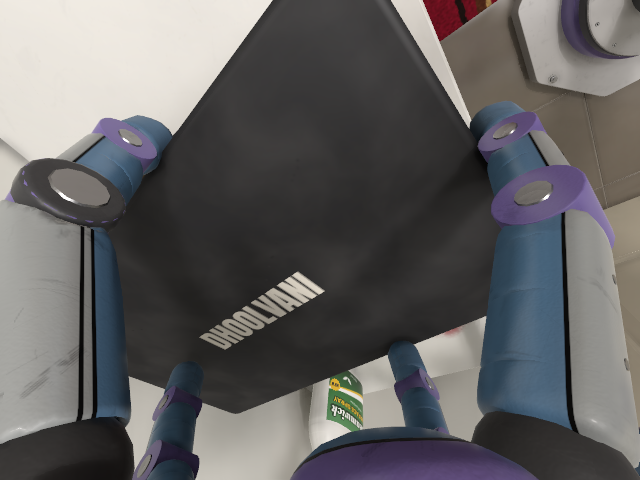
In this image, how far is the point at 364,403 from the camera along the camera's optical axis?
0.714 meters

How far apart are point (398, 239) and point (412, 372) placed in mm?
93

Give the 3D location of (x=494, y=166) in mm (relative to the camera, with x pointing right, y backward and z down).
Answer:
(59, -98, -25)

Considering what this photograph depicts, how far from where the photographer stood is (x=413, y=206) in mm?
135

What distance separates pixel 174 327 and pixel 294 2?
20.4 centimetres

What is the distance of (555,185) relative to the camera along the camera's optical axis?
7.3 centimetres

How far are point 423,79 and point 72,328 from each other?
0.118 m

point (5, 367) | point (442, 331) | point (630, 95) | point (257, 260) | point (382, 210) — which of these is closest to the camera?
point (5, 367)

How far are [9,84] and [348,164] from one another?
0.376 metres

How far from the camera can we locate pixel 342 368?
238mm

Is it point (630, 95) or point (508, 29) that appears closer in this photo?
point (508, 29)

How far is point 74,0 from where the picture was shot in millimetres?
238

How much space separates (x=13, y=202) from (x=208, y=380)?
9.49 inches

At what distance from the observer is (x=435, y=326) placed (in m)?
0.196

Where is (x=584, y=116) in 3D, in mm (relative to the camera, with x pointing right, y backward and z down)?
(862, -941, -402)

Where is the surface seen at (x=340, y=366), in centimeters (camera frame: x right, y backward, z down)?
(1.7, -23.6, 10.4)

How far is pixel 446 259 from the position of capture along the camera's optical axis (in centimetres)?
15.6

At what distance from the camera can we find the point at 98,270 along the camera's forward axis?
0.204 ft

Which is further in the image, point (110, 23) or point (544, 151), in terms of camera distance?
point (110, 23)

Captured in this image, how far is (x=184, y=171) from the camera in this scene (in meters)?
0.127

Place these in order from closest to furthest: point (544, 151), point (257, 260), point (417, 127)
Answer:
point (544, 151)
point (417, 127)
point (257, 260)

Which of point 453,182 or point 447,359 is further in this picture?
point 447,359

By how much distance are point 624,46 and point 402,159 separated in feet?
3.435
